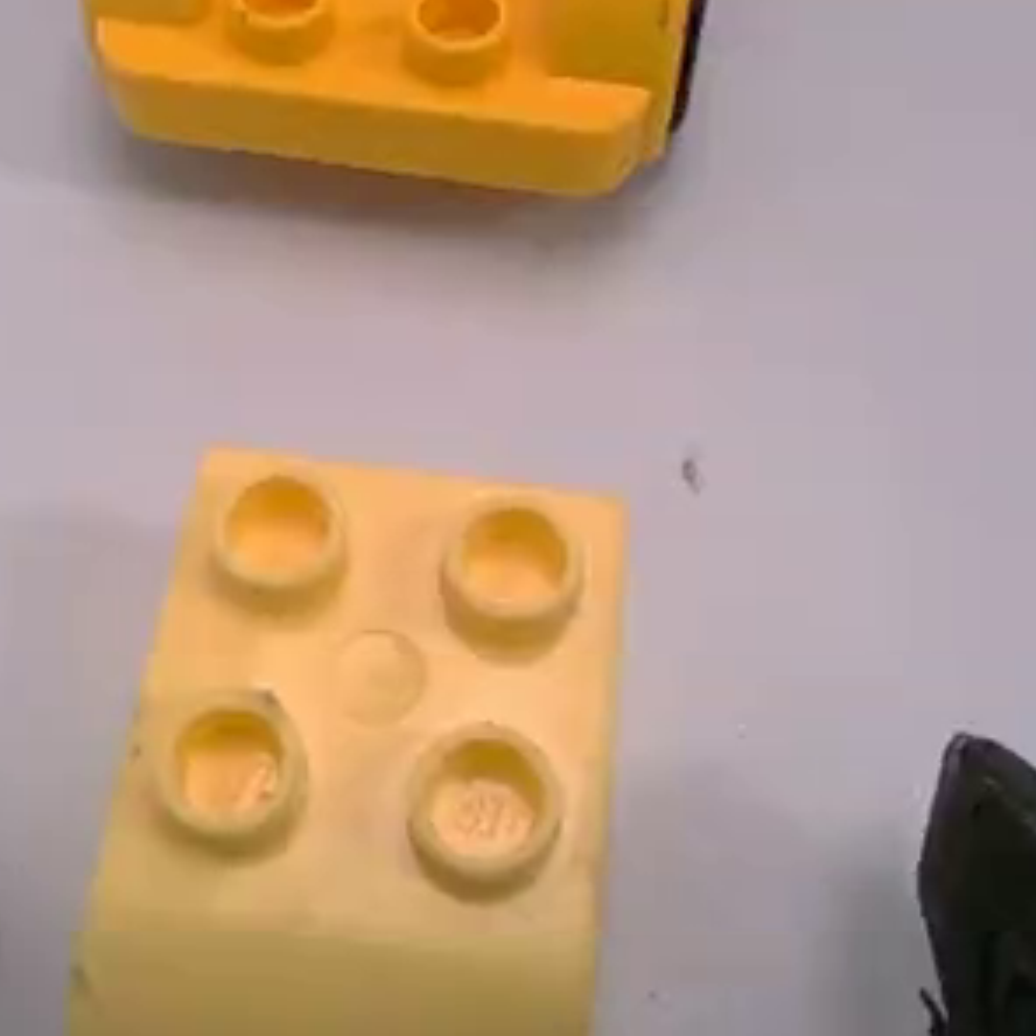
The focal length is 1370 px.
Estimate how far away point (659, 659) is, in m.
0.113
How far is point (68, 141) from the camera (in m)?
0.144
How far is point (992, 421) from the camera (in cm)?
12.5
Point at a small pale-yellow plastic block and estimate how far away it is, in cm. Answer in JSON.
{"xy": [341, 876], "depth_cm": 8.0}
